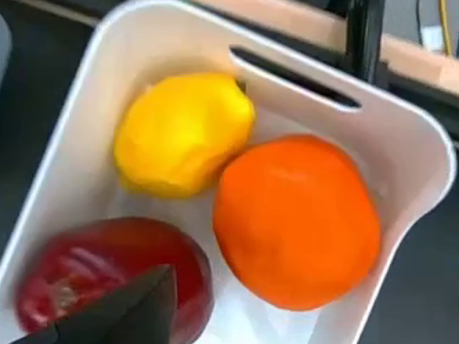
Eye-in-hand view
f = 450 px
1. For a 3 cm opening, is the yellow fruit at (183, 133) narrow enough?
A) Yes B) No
B
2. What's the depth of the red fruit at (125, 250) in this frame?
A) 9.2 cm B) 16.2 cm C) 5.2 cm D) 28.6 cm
B
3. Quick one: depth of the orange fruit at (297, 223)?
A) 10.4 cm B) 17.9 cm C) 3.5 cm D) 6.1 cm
B
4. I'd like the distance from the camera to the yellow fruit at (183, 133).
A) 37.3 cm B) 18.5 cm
B
